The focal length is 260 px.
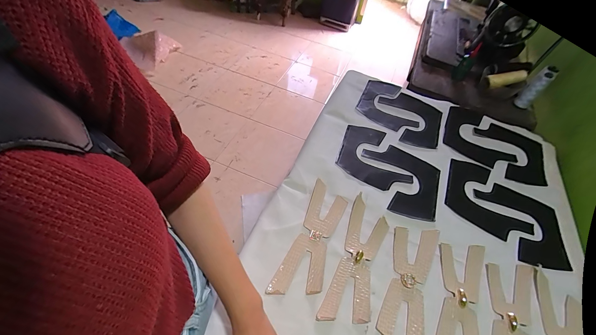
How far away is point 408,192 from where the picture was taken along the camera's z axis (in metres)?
0.568

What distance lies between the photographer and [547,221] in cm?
55.1

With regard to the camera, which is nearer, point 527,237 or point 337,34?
point 527,237

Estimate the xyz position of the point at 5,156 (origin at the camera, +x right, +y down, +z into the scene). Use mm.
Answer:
(-132, -5, 118)

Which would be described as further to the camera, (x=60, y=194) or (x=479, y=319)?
(x=479, y=319)

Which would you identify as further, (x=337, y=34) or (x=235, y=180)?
(x=337, y=34)

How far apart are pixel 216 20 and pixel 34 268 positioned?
279.9cm

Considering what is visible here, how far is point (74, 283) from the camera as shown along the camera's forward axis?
126 millimetres

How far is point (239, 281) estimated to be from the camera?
340 millimetres

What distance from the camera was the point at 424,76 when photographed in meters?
0.851

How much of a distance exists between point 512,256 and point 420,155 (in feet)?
0.887

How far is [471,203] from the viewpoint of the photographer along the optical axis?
0.569 m

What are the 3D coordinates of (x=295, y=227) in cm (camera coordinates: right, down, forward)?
(-0.4, 11.4, 49.3)

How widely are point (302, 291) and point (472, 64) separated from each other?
2.803 feet

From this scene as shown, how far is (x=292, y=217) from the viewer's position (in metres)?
0.506

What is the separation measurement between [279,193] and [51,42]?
428 millimetres

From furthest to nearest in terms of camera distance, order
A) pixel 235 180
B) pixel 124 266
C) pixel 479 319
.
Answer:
pixel 235 180 > pixel 479 319 > pixel 124 266

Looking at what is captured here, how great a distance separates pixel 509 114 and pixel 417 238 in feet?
1.899

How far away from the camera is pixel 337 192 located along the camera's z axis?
0.547 meters

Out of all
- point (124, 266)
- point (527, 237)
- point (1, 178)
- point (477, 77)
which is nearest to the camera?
point (1, 178)

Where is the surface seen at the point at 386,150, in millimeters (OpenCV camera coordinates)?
(221, -43, 648)

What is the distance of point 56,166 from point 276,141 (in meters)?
1.496

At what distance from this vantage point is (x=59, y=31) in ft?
0.473
